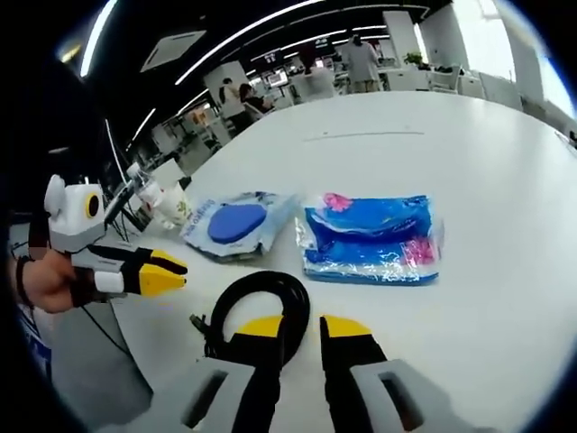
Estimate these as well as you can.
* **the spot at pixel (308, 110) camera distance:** 71.5 centimeters.
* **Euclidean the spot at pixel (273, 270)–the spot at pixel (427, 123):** 47.1 centimeters.
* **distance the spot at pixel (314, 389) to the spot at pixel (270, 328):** 8.1 centimeters.
